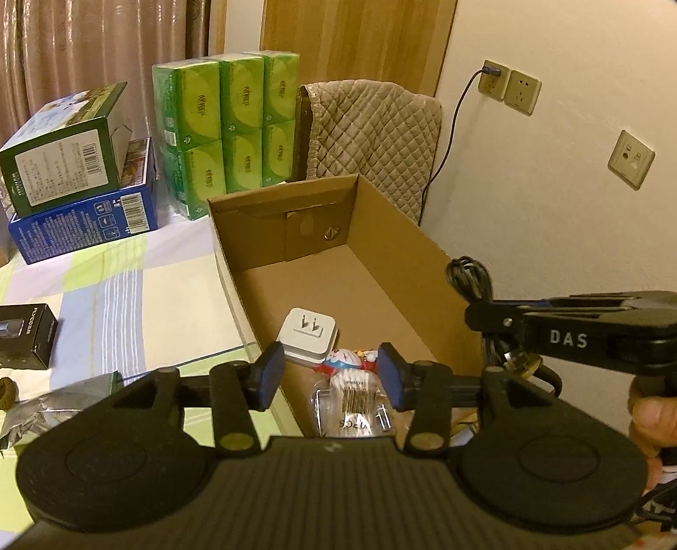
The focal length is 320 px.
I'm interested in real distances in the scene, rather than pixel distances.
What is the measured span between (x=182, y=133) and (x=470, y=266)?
0.434m

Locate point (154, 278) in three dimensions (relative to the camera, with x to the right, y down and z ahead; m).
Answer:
(-0.265, 0.006, 0.416)

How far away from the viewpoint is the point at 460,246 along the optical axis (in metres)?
0.889

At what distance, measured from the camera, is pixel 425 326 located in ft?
1.300

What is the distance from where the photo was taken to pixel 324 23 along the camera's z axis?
0.531m

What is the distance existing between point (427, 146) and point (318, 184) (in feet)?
1.786

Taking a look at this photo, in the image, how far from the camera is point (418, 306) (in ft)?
1.304

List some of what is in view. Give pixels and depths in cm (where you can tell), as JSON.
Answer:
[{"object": "small black box", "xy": [23, 336]}, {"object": "open cardboard box", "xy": [376, 221], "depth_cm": 43.1}, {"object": "blue box", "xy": [85, 221], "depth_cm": 40.1}, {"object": "foil pouch", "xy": [46, 407]}, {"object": "white plug adapter", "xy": [307, 333], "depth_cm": 35.8}, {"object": "green box", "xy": [63, 156]}]

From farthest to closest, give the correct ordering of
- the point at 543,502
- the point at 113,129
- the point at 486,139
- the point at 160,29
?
1. the point at 160,29
2. the point at 486,139
3. the point at 113,129
4. the point at 543,502

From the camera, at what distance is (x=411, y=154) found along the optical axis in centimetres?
81.5

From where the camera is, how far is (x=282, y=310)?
41.2 cm

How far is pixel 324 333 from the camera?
0.363 m

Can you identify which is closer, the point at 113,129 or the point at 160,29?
the point at 113,129

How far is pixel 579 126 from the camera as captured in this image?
0.477 metres

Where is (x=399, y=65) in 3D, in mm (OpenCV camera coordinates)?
(154, -522, 681)

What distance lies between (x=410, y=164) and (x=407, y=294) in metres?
0.540

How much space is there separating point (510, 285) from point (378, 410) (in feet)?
2.088
